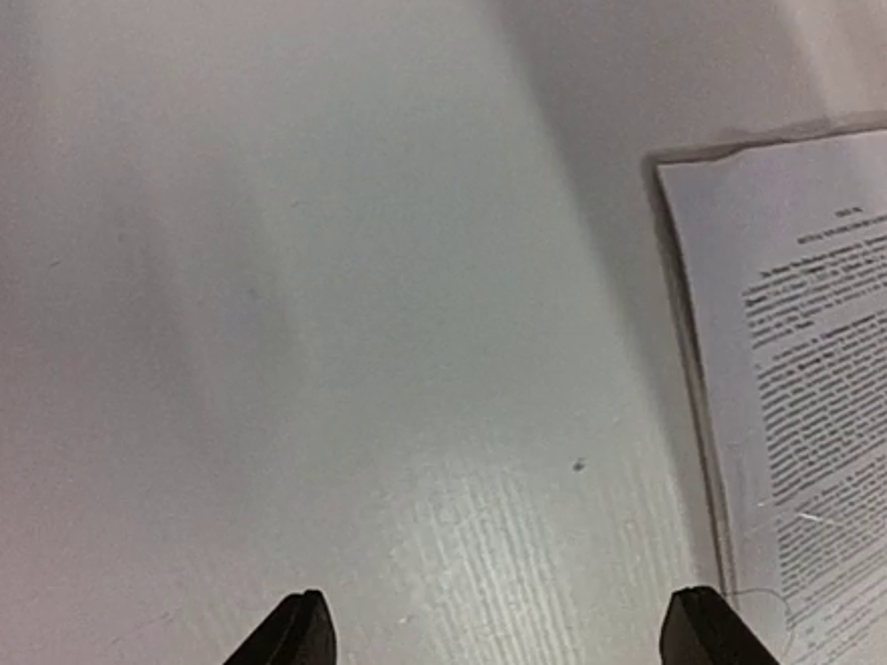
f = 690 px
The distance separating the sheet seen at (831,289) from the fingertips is 0.250 m.
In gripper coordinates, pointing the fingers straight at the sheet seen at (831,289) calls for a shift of 0.151 m right and 0.040 m down.
